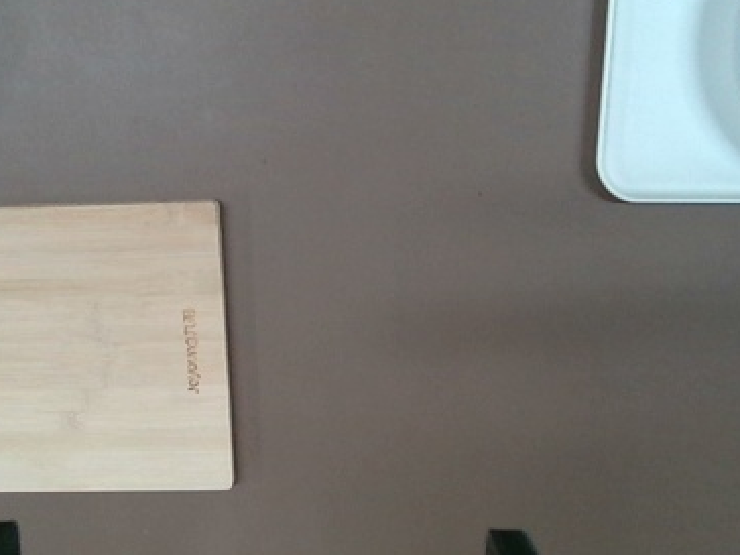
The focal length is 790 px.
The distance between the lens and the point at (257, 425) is 64.6 centimeters.
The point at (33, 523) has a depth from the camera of 65.3 centimeters.
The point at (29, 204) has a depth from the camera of 59.5 centimeters.
